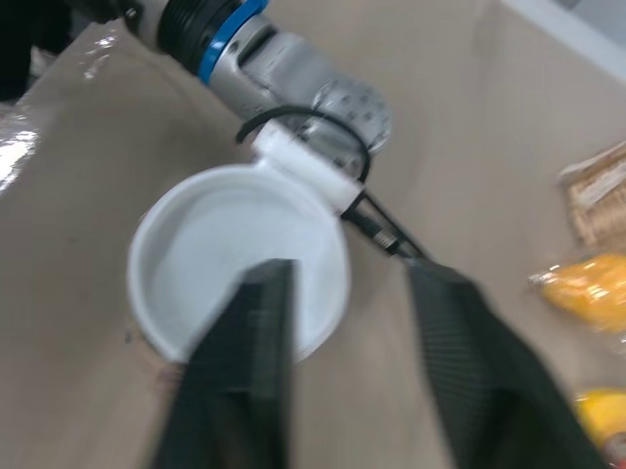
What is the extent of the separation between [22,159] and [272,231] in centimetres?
20.1

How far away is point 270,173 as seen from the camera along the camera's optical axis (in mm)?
125

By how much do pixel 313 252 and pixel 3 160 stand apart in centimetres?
21.9

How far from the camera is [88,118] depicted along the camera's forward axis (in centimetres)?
25.5

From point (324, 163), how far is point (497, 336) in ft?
0.36

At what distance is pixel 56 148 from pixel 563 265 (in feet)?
1.41

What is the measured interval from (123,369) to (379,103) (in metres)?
0.22

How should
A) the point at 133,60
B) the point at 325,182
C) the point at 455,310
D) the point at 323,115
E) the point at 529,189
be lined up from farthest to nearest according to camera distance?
1. the point at 529,189
2. the point at 133,60
3. the point at 323,115
4. the point at 325,182
5. the point at 455,310

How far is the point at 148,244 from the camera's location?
115mm

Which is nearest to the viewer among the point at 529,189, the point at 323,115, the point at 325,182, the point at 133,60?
the point at 325,182

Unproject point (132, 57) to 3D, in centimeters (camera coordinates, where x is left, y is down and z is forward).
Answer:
(13.9, -13.7, 28.6)

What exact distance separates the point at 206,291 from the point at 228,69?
0.17 metres

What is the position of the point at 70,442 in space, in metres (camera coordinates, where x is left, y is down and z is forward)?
(0.123, 0.104, 0.190)

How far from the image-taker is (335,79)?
24.2 cm

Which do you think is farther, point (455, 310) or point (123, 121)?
point (123, 121)

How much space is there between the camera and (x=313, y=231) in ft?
0.41

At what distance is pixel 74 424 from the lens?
0.632ft

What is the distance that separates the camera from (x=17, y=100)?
262mm

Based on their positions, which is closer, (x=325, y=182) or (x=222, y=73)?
(x=325, y=182)

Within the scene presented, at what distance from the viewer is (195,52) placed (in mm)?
236

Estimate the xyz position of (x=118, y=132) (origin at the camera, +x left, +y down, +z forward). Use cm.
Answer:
(13.6, -7.2, 26.0)

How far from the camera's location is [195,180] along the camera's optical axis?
0.12m
